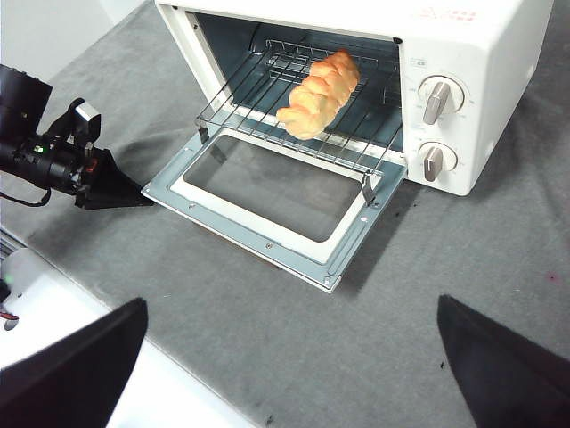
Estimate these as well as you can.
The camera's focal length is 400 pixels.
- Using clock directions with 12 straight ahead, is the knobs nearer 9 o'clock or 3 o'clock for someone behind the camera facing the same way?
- 3 o'clock
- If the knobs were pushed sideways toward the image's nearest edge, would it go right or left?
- right
